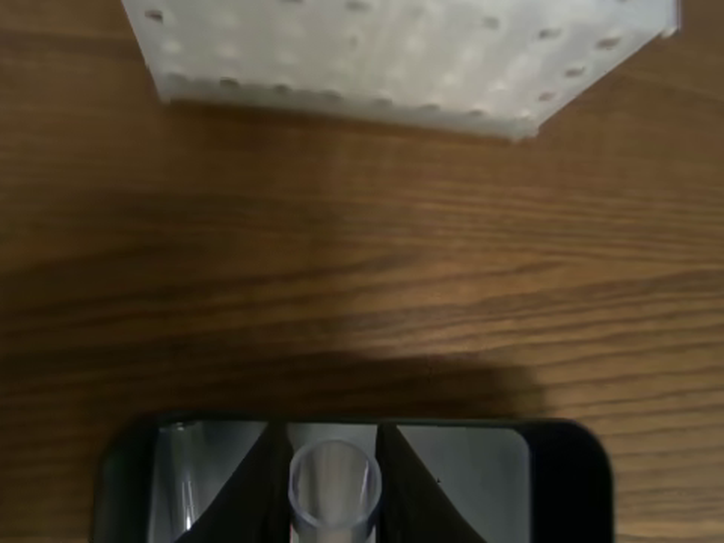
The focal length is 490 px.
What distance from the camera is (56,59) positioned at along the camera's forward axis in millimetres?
215

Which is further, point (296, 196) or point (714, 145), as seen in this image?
point (714, 145)

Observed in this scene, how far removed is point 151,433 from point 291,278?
87 millimetres

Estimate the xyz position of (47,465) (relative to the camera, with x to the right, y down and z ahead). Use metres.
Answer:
(-0.127, 0.079, 0.188)

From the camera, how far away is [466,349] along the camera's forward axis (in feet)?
0.765

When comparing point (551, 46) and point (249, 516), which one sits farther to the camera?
point (551, 46)

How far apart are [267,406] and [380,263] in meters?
0.083

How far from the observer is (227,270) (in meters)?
0.216

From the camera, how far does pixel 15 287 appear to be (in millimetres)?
196

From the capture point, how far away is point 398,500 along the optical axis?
69 millimetres

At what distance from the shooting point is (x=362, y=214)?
0.767ft

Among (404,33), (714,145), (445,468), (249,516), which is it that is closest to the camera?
(249,516)

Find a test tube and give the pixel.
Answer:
(334,475)

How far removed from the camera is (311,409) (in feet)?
0.701

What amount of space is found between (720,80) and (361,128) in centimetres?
21.4

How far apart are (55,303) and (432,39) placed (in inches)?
7.44

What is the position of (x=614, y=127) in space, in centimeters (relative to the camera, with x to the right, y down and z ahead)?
(13.6, -7.8, 27.1)

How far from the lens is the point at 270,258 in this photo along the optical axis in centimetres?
22.1
